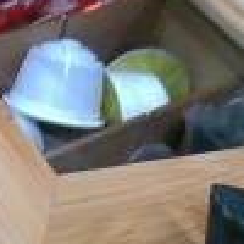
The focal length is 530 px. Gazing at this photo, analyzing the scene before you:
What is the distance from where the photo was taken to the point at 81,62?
0.256m

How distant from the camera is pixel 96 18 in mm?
287

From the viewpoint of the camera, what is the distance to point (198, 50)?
0.304 meters

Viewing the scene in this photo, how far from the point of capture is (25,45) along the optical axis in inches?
10.40

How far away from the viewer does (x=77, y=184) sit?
107mm

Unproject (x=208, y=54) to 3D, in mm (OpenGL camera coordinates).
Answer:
(44, 34, -300)

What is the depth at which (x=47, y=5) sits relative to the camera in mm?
298

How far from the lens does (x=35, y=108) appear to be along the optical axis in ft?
0.812

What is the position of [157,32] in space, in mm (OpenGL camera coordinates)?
(18, 50, -320)

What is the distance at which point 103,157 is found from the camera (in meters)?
0.240

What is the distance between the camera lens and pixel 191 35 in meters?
0.306

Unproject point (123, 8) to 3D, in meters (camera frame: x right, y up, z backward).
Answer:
(-0.001, 0.060, -0.296)
